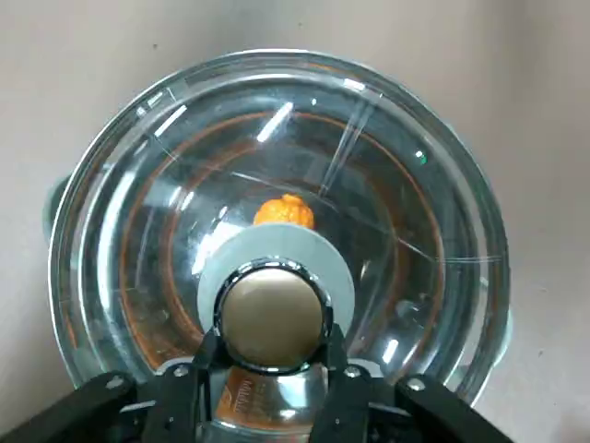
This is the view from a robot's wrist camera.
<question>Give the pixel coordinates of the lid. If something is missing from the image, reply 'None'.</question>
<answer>(397, 185)</answer>
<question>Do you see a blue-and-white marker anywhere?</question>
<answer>no</answer>
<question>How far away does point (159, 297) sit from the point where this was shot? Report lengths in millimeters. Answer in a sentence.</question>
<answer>The estimated depth of point (159, 297) from the camera is 216 millimeters.</answer>
